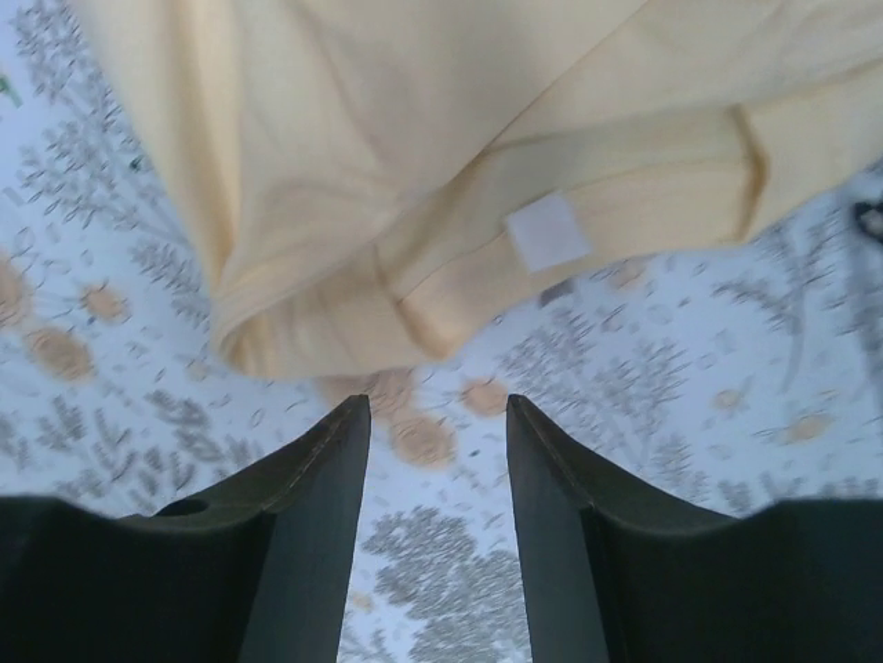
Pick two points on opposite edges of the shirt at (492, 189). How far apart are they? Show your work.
True size ≈ 22.7 cm
Edge pixels: (167, 189), (827, 189)
Size in pixels = 827 − 167 = 660 px
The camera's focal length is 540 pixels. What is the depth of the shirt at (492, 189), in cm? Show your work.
Depth = focal length × true size / size in pixels = 540 × 22.7 / 660 = 18.6 cm
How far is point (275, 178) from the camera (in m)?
0.17
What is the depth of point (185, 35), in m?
0.17
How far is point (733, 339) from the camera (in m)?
0.23
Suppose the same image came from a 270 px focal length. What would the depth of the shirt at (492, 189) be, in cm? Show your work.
Depth = focal length × true size / size in pixels = 270 × 22.7 / 660 = 9.3 cm
